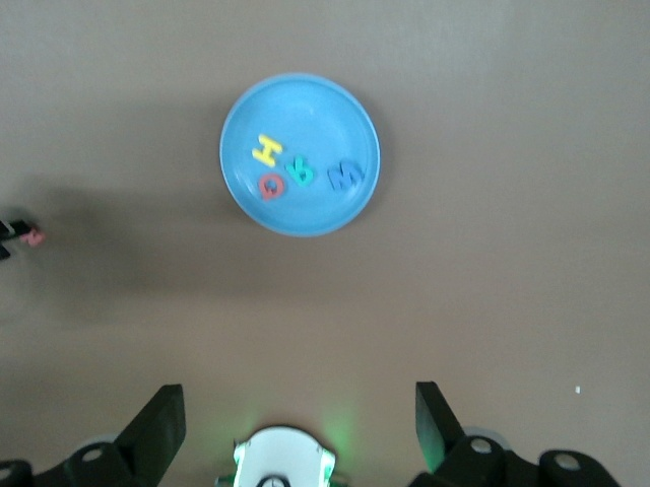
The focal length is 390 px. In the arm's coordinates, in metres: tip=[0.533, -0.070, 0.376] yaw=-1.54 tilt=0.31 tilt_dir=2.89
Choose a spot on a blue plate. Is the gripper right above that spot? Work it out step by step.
Blue plate: pixel (301, 144)
Going straight down, the gripper lands at: (341, 176)
Error right in the picture ≈ -0.052 m
Error up in the picture ≈ 0.040 m
Picture right, in the arm's axes = (cos(yaw), sin(yaw)) = (cos(-1.54), sin(-1.54)) = (0.031, -1.000)
Picture up, in the arm's axes = (-sin(yaw), cos(yaw)) = (1.000, 0.031)
Move = error right × picture right + error up × picture up = -0.052 × (0.031, -1.000) + 0.040 × (1.000, 0.031) = (0.038, 0.053) m
New position = tip + move = (0.533, -0.070) + (0.038, 0.053) = (0.571, -0.017) m
Distance to move = √(0.038² + 0.053²) = 0.065 m
Lined up (within 0.02 m)? 0.065 ≥ 0.02, so no
